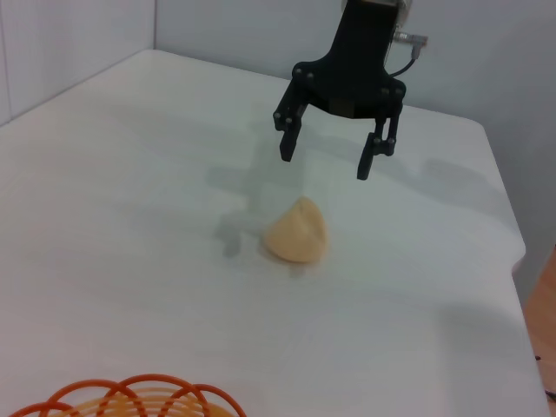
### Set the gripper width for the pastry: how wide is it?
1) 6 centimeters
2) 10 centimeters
1)

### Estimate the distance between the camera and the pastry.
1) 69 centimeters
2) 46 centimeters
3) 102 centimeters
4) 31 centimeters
2)

